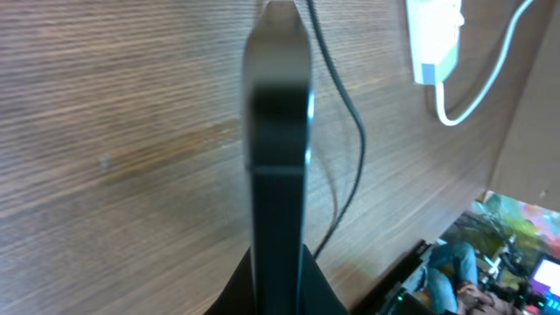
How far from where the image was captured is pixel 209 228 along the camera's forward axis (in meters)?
0.201

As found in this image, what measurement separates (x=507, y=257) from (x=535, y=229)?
25.3cm

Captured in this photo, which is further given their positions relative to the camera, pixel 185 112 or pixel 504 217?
pixel 504 217

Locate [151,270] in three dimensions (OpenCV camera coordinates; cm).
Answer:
(-8.3, 7.3, 18.2)

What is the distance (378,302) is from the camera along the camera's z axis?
0.459 metres

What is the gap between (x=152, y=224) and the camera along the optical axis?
17.1 cm

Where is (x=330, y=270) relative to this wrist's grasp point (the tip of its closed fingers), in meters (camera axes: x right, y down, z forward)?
(0.061, 0.102, 0.247)

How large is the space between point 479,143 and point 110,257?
663 millimetres

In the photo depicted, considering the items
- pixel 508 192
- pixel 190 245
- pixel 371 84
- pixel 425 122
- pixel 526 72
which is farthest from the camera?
pixel 508 192

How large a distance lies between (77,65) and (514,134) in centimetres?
87.9

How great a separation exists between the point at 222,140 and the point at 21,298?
0.425 feet

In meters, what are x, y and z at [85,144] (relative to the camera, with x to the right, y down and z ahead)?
(-0.094, -0.006, 0.135)

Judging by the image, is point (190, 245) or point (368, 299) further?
point (368, 299)

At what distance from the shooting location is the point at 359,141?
286 millimetres

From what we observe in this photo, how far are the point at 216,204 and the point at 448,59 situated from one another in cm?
27.7

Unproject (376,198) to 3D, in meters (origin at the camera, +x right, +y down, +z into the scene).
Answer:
(0.120, 0.050, 0.356)

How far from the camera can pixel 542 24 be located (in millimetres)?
566

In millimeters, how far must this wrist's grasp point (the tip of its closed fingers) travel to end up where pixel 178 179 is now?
101

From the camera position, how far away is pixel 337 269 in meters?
0.353

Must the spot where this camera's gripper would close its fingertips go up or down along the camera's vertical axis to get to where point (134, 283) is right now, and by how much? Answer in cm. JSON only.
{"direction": "down", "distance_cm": 4.5}

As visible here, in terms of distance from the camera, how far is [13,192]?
0.123 m

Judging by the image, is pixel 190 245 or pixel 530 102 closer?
pixel 190 245

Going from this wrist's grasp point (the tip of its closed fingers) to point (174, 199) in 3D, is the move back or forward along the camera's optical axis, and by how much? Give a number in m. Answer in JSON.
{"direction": "forward", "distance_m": 0.080}

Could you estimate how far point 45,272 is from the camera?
0.467 ft

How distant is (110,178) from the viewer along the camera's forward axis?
0.147m

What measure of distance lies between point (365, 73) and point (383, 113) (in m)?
0.061

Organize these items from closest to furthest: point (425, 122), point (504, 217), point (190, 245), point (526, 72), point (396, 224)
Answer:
point (190, 245) < point (425, 122) < point (396, 224) < point (526, 72) < point (504, 217)
